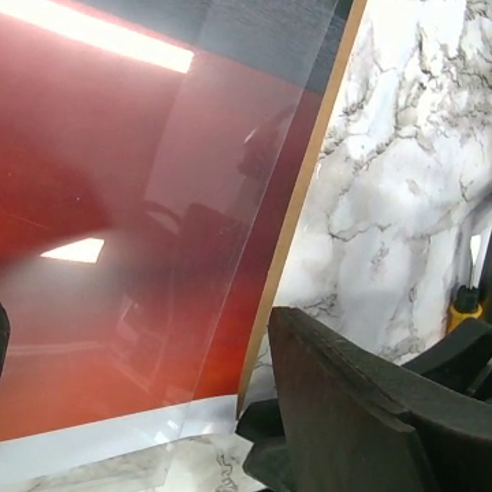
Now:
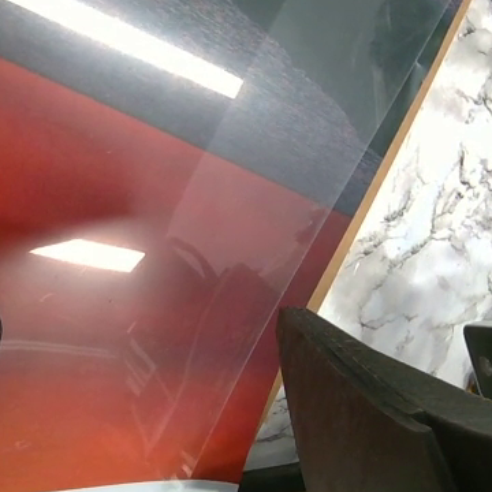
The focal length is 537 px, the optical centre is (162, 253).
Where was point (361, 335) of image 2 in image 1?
[332, 249]
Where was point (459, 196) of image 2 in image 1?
[422, 87]
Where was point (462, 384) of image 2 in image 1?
[444, 302]
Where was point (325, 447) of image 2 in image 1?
on the gripper
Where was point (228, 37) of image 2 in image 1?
out of view
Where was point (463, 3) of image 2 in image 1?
out of view
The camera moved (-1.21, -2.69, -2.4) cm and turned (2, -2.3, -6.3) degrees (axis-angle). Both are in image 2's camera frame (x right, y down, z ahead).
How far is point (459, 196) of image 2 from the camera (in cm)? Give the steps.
In image 1: (422, 87)
Lens distortion: small
Corrected for the turn = (422, 87) rotated by (-2, 2.3, 6.3) degrees = (463, 135)
Disparity in y = 135 - 196 = -61 px
Pixels from centre = 135 - 253 = -118 px
Depth = (focal length * move down - pixels from centre * move ahead) / disparity = (537 * (-2.69) - (-118) * (-2.4)) / (-61) = (-1444.53 - 283.2) / (-61) = -1727.73 / (-61) = 28.3 cm
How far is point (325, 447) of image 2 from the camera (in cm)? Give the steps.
In image 1: it moves with the camera, so can't triangulate
Depth by eye ≈ 10.7 cm
